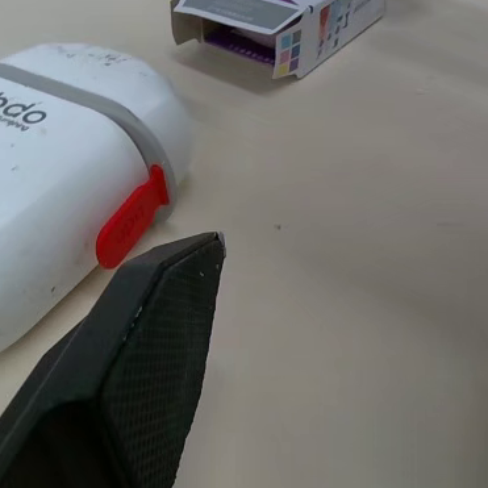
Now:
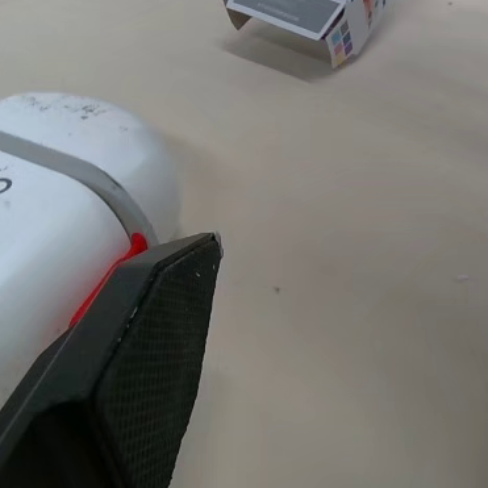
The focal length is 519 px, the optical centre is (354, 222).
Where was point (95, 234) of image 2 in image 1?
[119, 161]
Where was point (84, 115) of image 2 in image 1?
[107, 62]
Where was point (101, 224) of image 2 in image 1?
[125, 152]
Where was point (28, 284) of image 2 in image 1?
[62, 198]
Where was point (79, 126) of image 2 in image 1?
[103, 71]
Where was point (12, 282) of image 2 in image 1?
[49, 194]
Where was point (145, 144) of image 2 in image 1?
[161, 90]
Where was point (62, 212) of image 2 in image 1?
[91, 140]
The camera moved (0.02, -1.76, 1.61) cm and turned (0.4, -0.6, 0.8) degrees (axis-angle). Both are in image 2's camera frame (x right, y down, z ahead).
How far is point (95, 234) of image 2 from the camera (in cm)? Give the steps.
Same point in image 1: (119, 161)
Lens distortion: small
Without the rotation = (119, 161) rotated by (-0.4, 0.6, -0.8) degrees = (125, 168)
Disparity in y = 168 - 234 = -66 px
Pixels from centre = 168 - 222 = -54 px
Depth = (focal length * move down - pixels from centre * move ahead) / disparity = (519 * (-1.76) - (-54) * 1.61) / (-66) = (-913.44 - (-86.94)) / (-66) = -826.5 / (-66) = 12.5 cm
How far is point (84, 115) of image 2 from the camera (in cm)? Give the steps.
Same point in image 1: (107, 62)
Lens distortion: small
Without the rotation = (107, 62) rotated by (-0.4, 0.6, -0.8) degrees = (112, 70)
Disparity in y = 70 - 115 = -45 px
Pixels from centre = 70 - 222 = -152 px
Depth = (focal length * move down - pixels from centre * move ahead) / disparity = (519 * (-1.76) - (-152) * 1.61) / (-45) = (-913.44 - (-244.72)) / (-45) = -668.72 / (-45) = 14.9 cm
